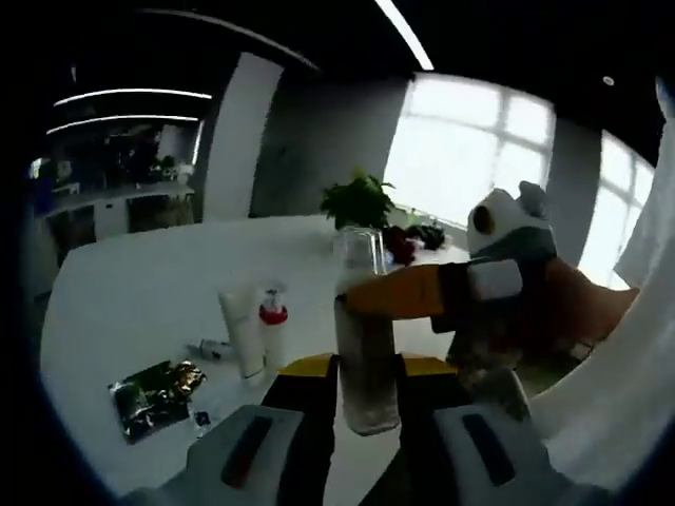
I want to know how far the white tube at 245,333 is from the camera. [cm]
Around 24.9 cm.

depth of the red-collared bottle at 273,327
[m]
Around 0.284 m.

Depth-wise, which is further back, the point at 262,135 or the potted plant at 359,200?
The point at 262,135.

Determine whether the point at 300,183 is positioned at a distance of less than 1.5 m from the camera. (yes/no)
No.

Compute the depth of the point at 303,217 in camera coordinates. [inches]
Around 57.3 in.

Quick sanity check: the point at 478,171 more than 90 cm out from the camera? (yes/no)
Yes.

